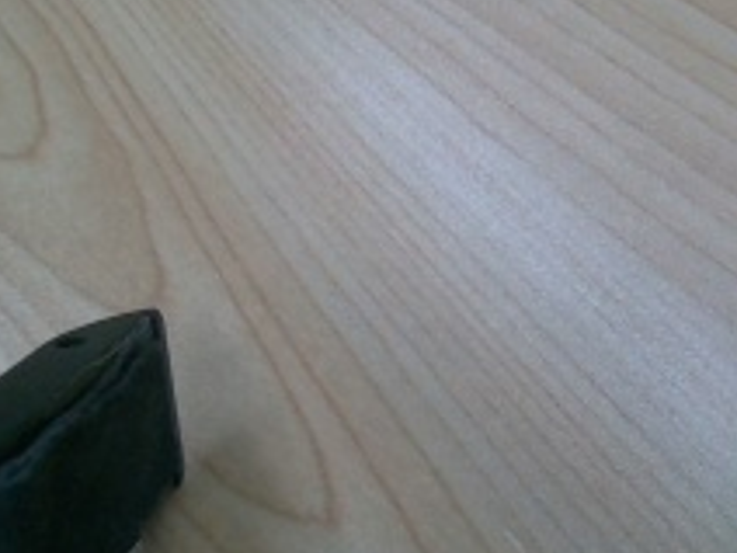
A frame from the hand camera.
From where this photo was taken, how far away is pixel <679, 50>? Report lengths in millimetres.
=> about 121 mm
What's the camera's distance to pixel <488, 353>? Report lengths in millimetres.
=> about 102 mm
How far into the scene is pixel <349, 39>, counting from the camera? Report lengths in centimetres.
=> about 13.0 cm
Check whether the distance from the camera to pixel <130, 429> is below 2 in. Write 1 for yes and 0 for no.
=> 0
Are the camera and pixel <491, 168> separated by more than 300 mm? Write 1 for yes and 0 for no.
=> 0
